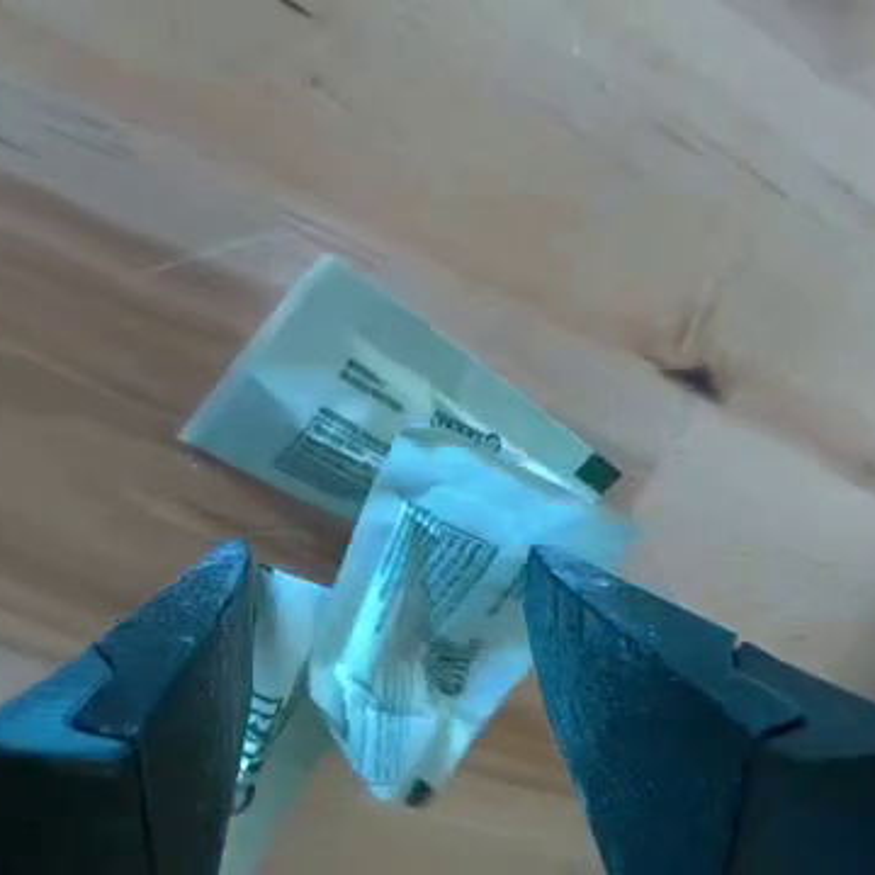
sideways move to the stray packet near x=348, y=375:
Left 0.3 inches.
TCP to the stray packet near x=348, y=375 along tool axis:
0.4 inches.
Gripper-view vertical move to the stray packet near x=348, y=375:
Up.
